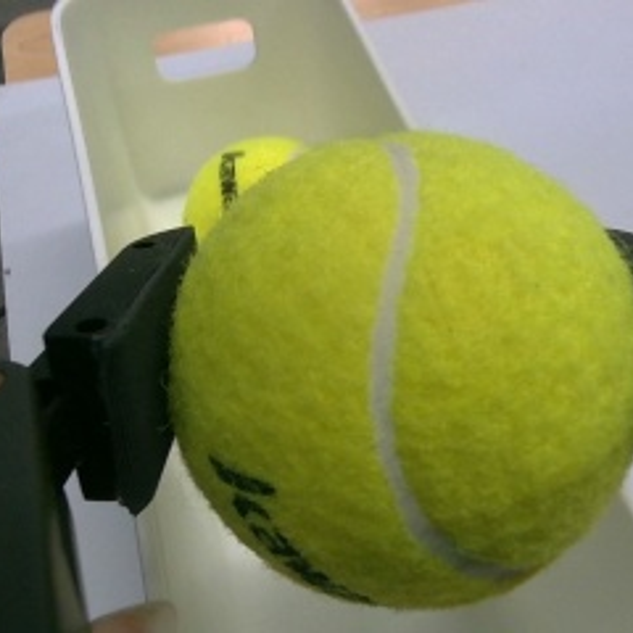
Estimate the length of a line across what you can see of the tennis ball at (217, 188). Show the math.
True span ≈ 4.3 cm
Edge pixels: (186, 216), (275, 138)
Apparent span = √((275 − 186)² + (216 − 138)²) = 118 px
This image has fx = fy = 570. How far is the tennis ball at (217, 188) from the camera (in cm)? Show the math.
Distance from the camera = focal length × true span / apparent span = 570 × 4.3 / 118 = 20.8 cm
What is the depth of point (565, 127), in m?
0.31
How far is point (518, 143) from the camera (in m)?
0.30
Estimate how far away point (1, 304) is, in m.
1.01
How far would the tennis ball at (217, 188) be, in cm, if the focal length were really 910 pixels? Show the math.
Distance from the camera = focal length × true span / apparent span = 910 × 4.3 / 118 = 33.2 cm
